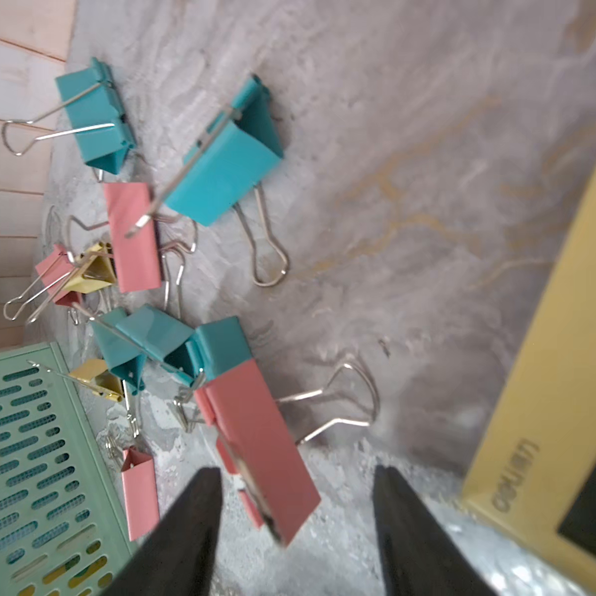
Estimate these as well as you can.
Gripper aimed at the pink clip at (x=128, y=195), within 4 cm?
Nope
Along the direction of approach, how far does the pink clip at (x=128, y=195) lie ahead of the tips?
10.5 cm
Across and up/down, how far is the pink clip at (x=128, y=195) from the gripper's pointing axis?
8.6 cm left, then 5.5 cm up
